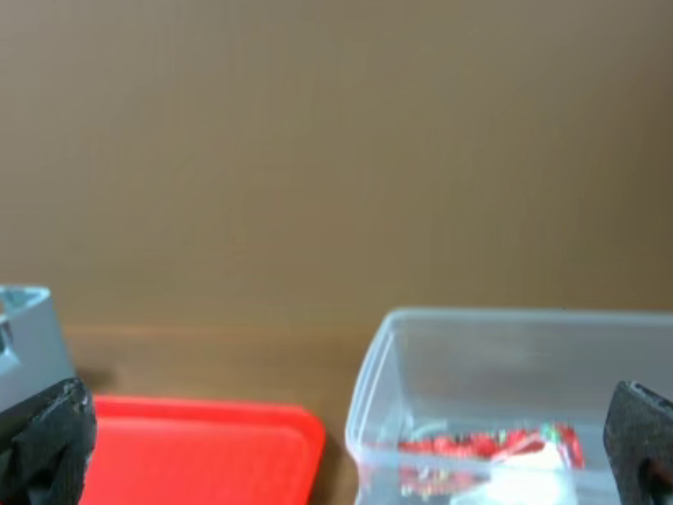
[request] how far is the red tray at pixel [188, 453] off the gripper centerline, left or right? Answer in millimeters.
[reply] Left: 137 millimeters.
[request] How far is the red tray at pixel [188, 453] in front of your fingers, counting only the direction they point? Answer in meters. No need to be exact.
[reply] Roughly 0.25 meters.
